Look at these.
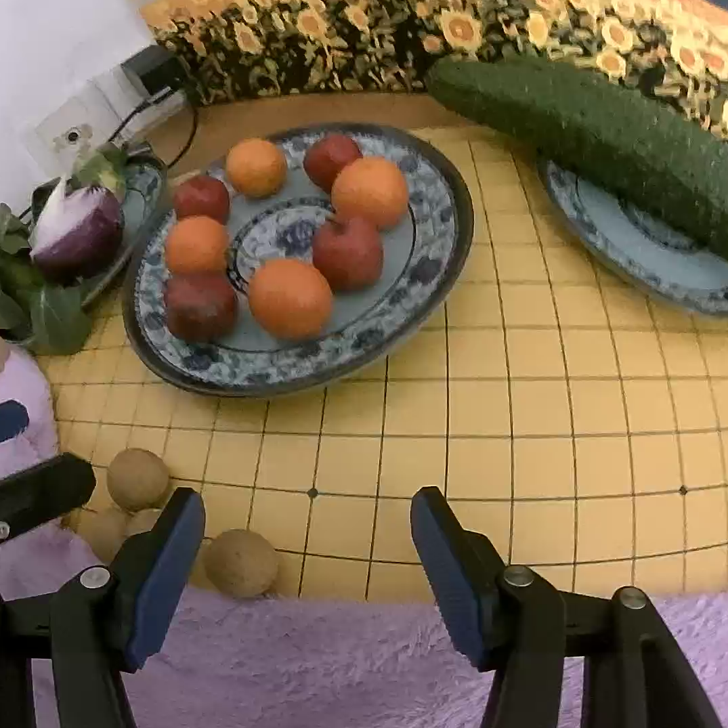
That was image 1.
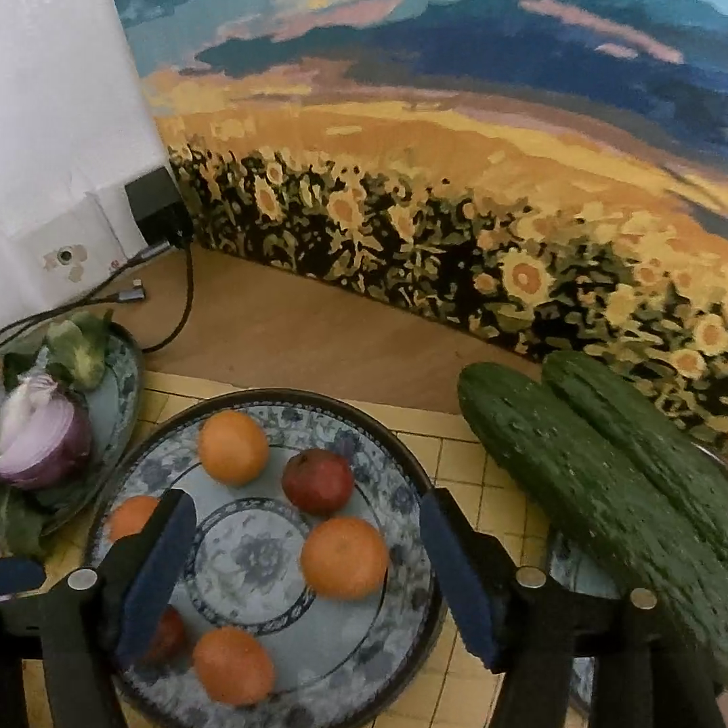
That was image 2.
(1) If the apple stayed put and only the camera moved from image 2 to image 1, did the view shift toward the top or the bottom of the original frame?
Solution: the bottom
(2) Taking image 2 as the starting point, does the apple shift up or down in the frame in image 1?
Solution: up
